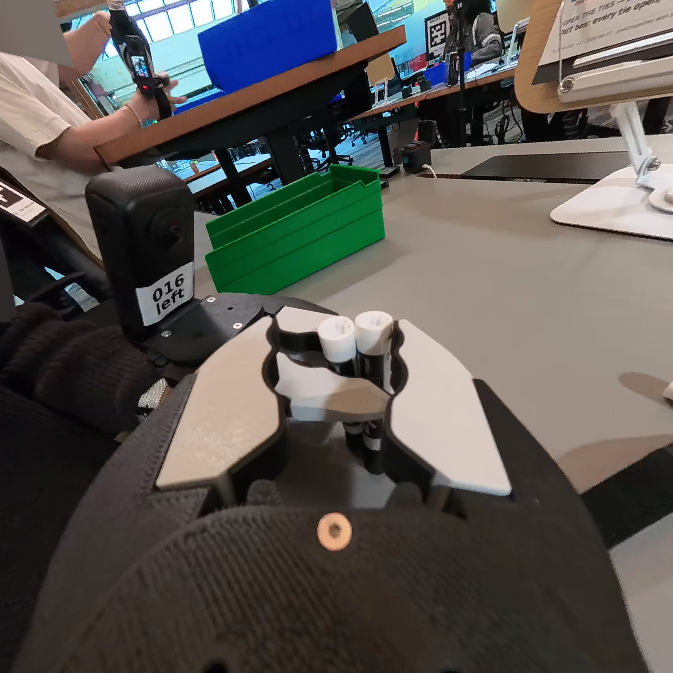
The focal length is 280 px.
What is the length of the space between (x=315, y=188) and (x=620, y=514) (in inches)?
24.13

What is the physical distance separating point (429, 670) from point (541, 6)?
0.48 meters

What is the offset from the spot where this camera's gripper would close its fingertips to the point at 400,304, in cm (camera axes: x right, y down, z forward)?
(7.6, -3.1, 18.8)

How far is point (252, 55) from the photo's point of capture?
1.937ft

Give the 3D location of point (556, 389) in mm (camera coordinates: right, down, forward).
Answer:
(159, 38, 204)

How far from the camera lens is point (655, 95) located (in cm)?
23.1

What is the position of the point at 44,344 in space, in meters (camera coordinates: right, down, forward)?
(-0.271, 0.007, 0.262)

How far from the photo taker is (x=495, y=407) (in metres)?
0.08

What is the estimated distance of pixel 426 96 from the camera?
1874mm

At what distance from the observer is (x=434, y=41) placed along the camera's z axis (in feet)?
9.04

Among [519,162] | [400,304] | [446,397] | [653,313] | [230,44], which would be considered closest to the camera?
[446,397]

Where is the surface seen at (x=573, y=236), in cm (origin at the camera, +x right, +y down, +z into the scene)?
(27.2, -11.5, 32.3)

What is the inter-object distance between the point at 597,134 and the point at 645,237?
7.945ft

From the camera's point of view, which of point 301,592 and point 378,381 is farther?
point 378,381

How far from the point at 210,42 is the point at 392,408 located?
0.82 m

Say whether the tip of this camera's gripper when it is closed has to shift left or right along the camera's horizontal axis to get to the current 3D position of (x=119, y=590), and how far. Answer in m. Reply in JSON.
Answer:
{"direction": "left", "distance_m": 0.033}

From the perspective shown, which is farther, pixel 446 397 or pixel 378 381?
pixel 378 381

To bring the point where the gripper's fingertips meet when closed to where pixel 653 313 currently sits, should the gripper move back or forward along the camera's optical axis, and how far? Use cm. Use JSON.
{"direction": "forward", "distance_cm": 7.6}

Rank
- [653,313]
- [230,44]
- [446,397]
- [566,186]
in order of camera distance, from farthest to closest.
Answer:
[230,44]
[566,186]
[653,313]
[446,397]

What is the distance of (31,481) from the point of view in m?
0.20

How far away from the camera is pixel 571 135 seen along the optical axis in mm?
1351

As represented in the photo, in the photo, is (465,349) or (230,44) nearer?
(465,349)

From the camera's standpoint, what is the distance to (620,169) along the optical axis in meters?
0.39

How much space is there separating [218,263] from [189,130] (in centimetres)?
39.3

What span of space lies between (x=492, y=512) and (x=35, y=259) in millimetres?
1950

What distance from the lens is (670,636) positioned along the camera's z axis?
11.6 centimetres

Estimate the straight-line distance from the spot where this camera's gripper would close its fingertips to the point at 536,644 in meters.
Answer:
0.12
